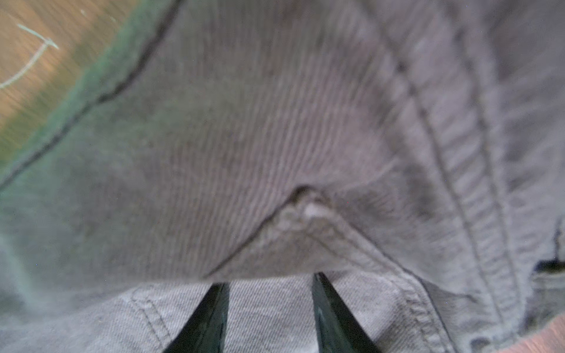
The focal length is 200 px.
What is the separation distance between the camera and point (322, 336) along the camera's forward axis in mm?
81

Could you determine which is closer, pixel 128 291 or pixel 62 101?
pixel 62 101

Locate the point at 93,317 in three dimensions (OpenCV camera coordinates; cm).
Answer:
(-9.8, 7.1, 10.5)

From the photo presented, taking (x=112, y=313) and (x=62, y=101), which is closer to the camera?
(x=62, y=101)

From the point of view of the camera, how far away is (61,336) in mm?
108

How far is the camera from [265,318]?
0.11m

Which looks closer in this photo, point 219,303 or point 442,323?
point 219,303

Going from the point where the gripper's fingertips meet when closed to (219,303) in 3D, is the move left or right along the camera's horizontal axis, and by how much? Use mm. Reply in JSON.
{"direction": "left", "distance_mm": 23}

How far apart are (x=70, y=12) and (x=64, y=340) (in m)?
0.15

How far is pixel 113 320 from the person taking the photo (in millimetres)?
106

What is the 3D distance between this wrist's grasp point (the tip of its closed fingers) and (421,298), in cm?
7.4

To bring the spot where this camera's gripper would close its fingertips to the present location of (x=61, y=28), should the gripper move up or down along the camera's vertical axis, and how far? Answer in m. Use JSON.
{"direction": "up", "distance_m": 0.101}

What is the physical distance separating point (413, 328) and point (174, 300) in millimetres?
126

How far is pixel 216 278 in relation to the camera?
0.09 m

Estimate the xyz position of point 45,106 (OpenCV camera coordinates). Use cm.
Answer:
(-9.3, -2.6, 7.9)

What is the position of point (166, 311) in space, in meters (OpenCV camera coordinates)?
(-0.059, 0.068, 0.105)

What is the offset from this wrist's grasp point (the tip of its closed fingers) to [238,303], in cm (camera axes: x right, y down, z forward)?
(-2.1, 1.2, 0.8)

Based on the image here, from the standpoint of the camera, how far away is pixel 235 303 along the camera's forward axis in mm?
104

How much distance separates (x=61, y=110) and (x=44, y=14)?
3.1 cm

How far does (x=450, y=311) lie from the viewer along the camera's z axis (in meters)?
0.10

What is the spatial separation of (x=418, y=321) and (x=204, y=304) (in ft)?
0.35

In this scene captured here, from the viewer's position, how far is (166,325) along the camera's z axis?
10.7 cm

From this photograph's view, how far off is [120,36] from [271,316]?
0.13 meters

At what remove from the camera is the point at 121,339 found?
10.9cm

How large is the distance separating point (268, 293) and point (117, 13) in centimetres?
12.7
